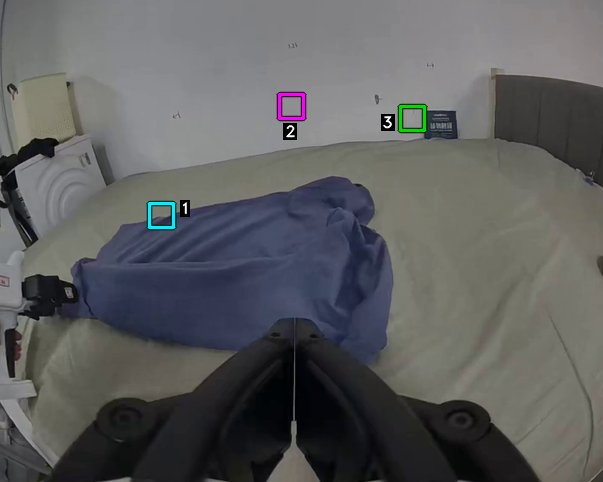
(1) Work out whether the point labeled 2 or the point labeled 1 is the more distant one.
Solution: The point labeled 2.
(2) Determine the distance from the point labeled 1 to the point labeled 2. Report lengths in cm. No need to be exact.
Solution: 75 cm.
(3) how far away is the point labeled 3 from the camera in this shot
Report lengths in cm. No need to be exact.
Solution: 96 cm.
